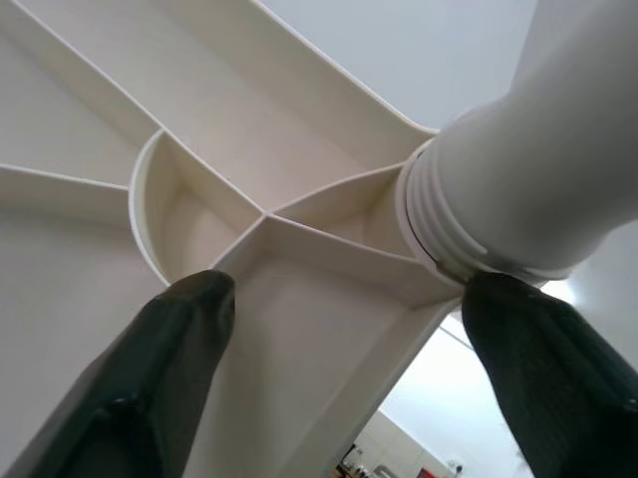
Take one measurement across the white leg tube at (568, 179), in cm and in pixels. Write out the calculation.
Actual size ~ 3.1 cm
Opposite edges: (503, 97), (609, 230)
Size in the image = sqrt((609 - 503)**2 + (230 - 97)**2) = 170 px
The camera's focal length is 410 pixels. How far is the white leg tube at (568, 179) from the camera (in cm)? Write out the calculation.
Distance = focal length * actual size / size in the image = 410 * 3.1 / 170 = 7.5 cm
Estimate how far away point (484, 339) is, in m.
0.082
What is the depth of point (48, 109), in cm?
14.5
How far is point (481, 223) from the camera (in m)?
0.082
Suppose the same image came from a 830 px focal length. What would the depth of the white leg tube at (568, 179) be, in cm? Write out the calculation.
Distance = focal length * actual size / size in the image = 830 * 3.1 / 170 = 15.1 cm
